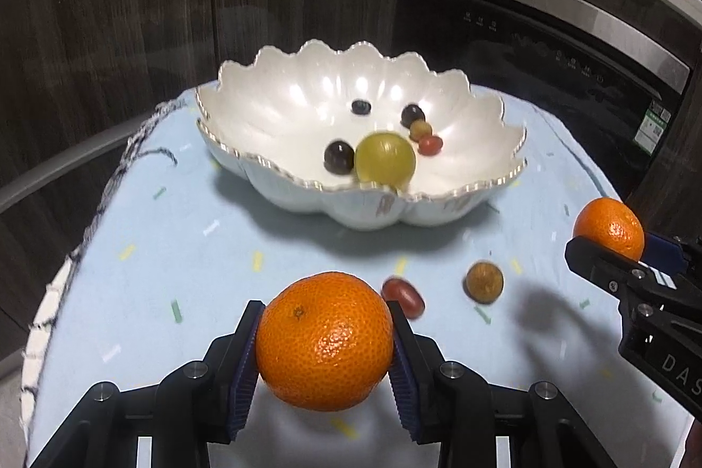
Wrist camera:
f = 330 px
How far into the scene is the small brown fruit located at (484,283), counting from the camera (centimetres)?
18.7 centimetres

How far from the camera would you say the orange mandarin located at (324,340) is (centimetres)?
8.5 centimetres

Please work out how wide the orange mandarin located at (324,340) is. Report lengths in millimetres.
41 millimetres

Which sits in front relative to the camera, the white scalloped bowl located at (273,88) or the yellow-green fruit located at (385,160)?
The yellow-green fruit

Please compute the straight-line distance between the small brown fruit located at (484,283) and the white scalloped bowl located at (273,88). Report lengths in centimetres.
27.6 centimetres

